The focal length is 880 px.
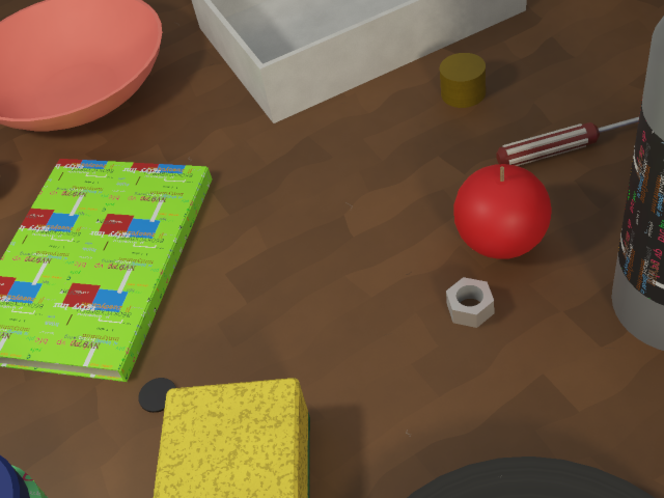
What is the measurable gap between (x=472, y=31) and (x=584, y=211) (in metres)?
0.212

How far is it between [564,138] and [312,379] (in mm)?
245

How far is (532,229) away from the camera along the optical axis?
0.532m

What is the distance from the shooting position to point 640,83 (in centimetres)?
65.6

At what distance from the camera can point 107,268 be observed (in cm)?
59.2

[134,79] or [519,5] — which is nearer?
[134,79]

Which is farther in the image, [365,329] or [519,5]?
[519,5]

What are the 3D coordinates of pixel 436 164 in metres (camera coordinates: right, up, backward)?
(0.074, 0.060, -0.631)

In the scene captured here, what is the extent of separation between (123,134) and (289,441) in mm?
342

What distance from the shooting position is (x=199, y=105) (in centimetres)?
71.3

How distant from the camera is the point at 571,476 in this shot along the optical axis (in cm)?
44.3

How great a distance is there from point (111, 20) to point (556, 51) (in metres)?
0.378

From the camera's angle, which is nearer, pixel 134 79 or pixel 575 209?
pixel 575 209

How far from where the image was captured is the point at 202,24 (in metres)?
0.764

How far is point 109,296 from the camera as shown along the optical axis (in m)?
0.575

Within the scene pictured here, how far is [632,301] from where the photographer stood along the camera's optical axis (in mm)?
498

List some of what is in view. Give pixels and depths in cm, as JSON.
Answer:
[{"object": "coin", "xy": [155, 394], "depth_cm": 53.3}, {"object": "nut", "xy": [470, 292], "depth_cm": 54.4}, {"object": "book", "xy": [94, 265], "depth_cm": 59.5}, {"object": "screwdriver", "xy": [554, 142], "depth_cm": 60.9}]

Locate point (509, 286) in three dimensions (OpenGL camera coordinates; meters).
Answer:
(0.111, -0.024, -0.551)
